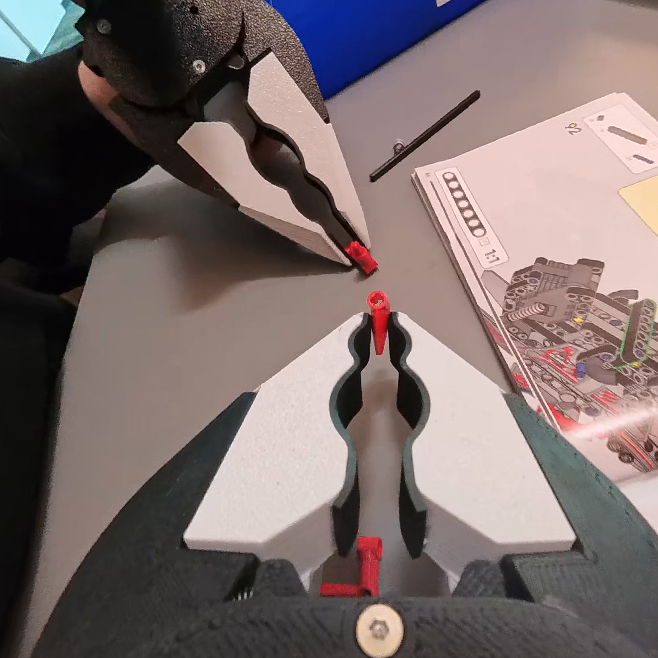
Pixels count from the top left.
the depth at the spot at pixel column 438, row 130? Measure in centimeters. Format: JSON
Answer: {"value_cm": 26.3}
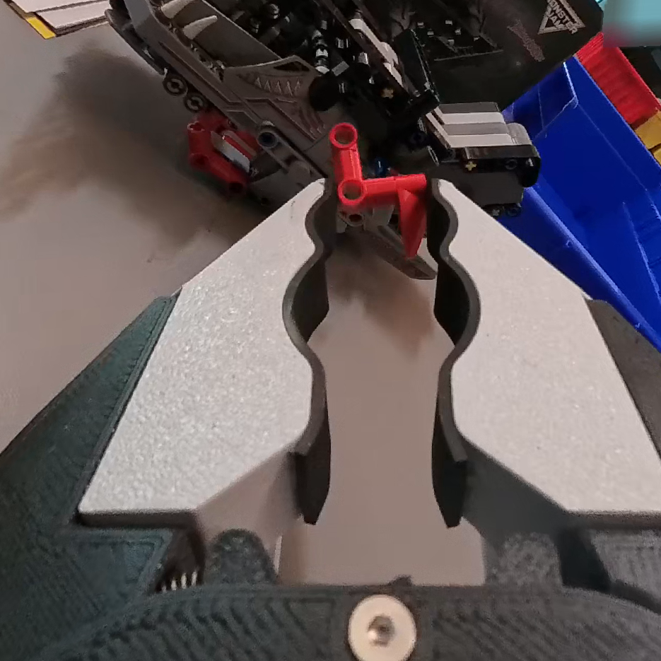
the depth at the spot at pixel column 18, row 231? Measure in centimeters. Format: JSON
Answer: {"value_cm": 15.1}
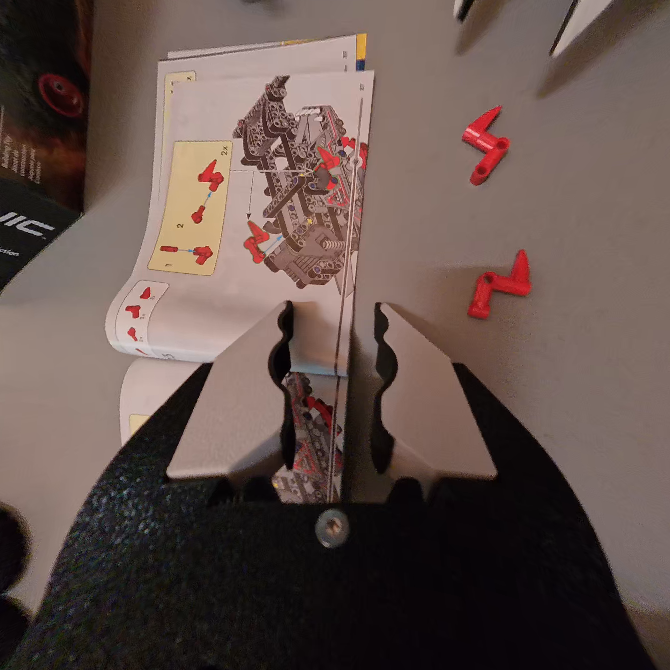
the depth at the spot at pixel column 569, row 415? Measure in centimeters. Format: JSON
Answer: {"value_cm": 14.0}
